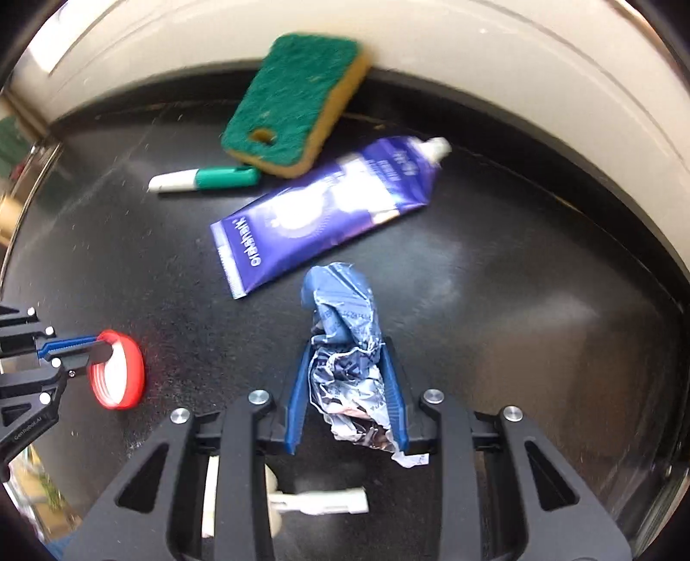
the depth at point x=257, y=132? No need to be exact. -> 13 cm
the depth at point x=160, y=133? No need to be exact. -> 19 cm
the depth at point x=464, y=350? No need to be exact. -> 13 cm
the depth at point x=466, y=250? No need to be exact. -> 14 cm
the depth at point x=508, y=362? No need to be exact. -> 12 cm
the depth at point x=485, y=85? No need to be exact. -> 11 cm
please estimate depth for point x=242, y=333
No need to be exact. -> 13 cm
